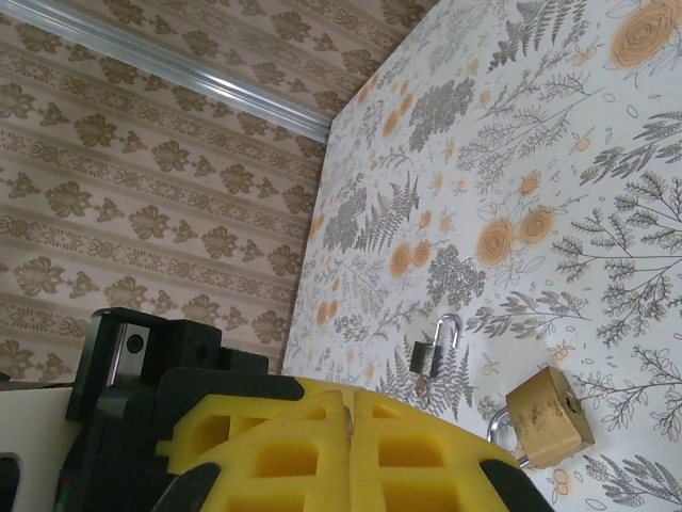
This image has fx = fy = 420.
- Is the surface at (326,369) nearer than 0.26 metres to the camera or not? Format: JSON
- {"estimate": false}
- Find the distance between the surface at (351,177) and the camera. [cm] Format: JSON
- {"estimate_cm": 70.2}
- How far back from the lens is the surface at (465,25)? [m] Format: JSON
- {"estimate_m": 0.492}
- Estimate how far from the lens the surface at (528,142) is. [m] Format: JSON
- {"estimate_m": 0.345}
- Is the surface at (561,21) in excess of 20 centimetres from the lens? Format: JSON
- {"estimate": true}
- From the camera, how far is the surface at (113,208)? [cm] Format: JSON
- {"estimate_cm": 76.0}
